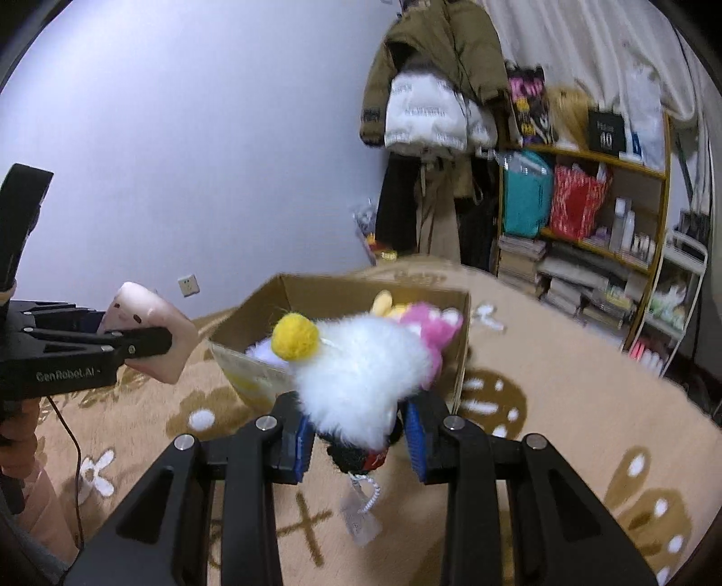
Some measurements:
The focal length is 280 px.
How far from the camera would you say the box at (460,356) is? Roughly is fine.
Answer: 0.21 metres.
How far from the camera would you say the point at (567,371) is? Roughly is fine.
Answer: 0.30 metres.
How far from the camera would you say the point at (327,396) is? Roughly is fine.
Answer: 0.09 metres.
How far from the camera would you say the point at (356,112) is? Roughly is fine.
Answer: 1.14 metres.
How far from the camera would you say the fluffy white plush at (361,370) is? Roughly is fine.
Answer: 0.10 metres.
